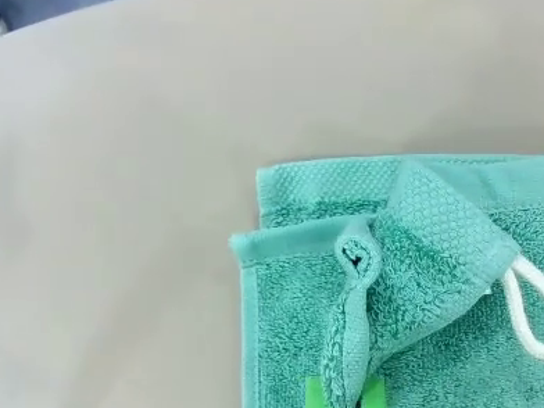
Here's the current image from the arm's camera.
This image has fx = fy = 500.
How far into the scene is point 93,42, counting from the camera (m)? Approximately 0.28 meters.
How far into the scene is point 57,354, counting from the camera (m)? Approximately 0.28 meters.
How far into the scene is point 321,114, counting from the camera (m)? Approximately 0.23 meters.
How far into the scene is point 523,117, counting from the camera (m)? Approximately 0.19 meters.
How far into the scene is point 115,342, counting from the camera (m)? Approximately 0.26 meters.
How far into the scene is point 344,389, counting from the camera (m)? Approximately 0.12 meters.
